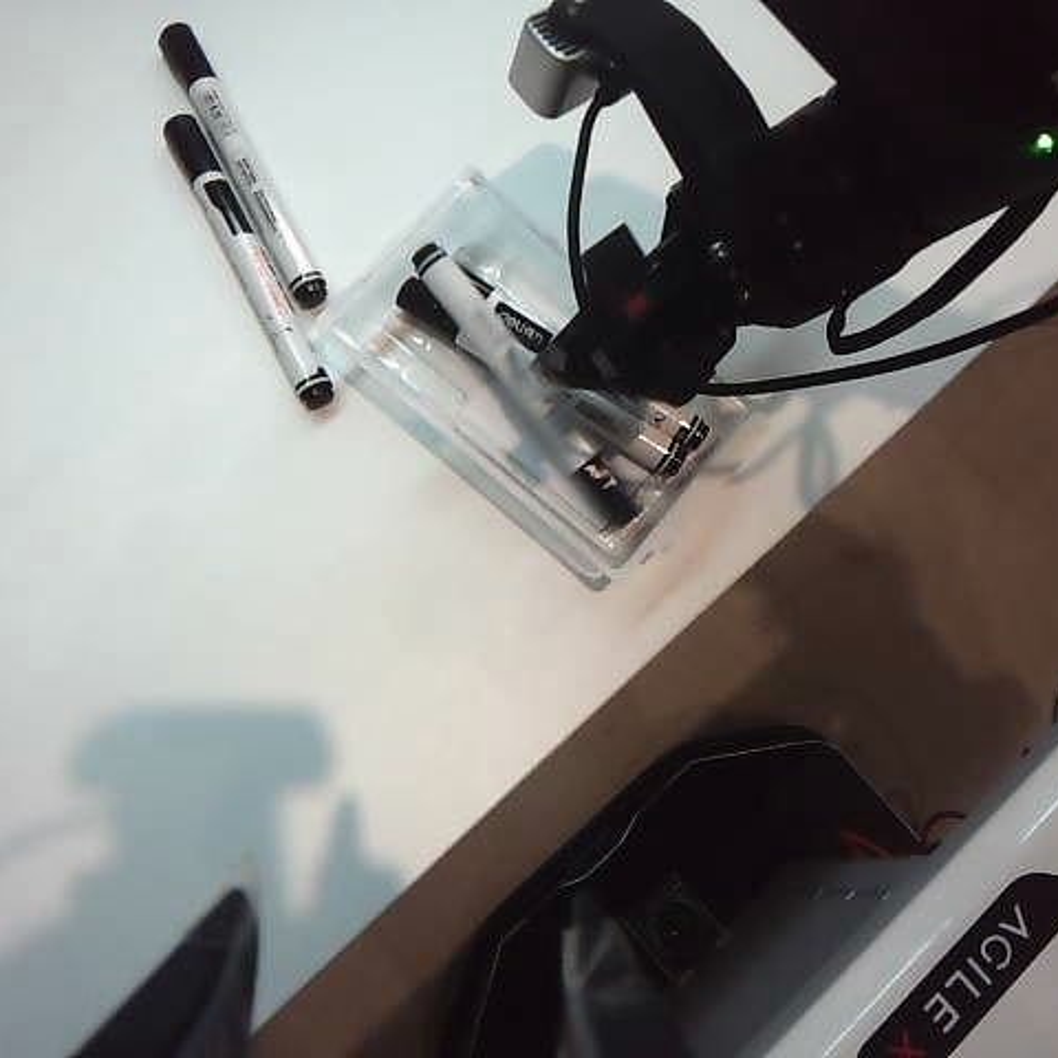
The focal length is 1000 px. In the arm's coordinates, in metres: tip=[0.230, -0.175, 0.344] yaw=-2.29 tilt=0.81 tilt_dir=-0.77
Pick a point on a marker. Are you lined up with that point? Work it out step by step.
Marker: pixel (186, 142)
Going straight down, the gripper lands at: (431, 862)
Offset right in the picture ~ -0.121 m
Offset up in the picture ~ 0.299 m
Picture right, in the arm's axes = (cos(yaw), sin(yaw)) = (cos(-2.29), sin(-2.29)) = (-0.659, -0.752)
Picture up, in the arm's axes = (-sin(yaw), cos(yaw)) = (0.752, -0.659)
Move = offset right * picture right + offset up * picture up = -0.121 * (-0.659, -0.752) + 0.299 * (0.752, -0.659) = (0.305, -0.106) m
New position = tip + move = (0.230, -0.175) + (0.305, -0.106) = (0.535, -0.281) m
Distance to move = sqrt(0.305**2 + (-0.106)**2) = 0.323 m
Lined up (within 0.02 m)? 0.323 >= 0.02, so no
